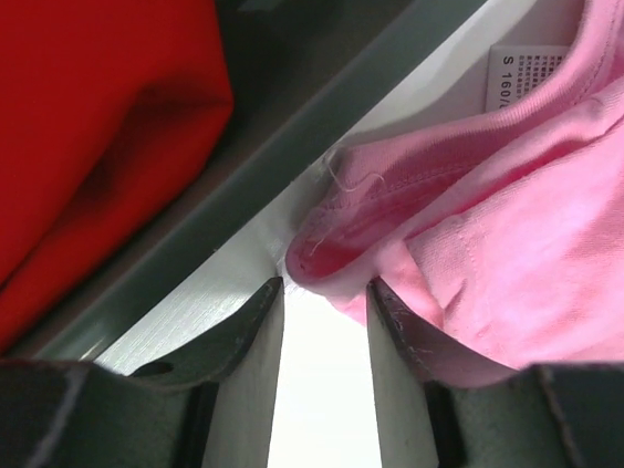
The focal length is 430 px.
<question>The pink hem near (x=349, y=252) and the white size label near (x=530, y=70): distance? Reply in plain English.</question>
<answer>Measured in 3D, the distance from the pink hem near (x=349, y=252) to the white size label near (x=530, y=70) is 7.9 centimeters.</answer>
<question>What depth does the camera see pixel (x=271, y=321) at? Reply in plain English.</question>
<answer>Pixel (x=271, y=321) sits 11.7 centimeters from the camera.</answer>
<question>depth check: the pink hem near (x=349, y=252) vs pixel (x=261, y=207), which is farther
Reply in plain English.</question>
<answer>Out of the pink hem near (x=349, y=252) and pixel (x=261, y=207), the one further from the camera is the pink hem near (x=349, y=252).</answer>
<question>How far away does the white size label near (x=530, y=70) sit from the point where this was shot? Reply in plain English.</question>
<answer>The picture puts the white size label near (x=530, y=70) at a depth of 12.6 centimeters.</answer>
<question>Along the viewing direction, how far away is pixel (x=277, y=42)? Reply in plain English.</question>
<answer>Pixel (x=277, y=42) is at a depth of 10.6 centimeters.</answer>
<question>Find the distance between pixel (x=503, y=69) and the camera. Reply in plain English.</question>
<answer>The estimated depth of pixel (x=503, y=69) from the camera is 12.7 centimeters.</answer>
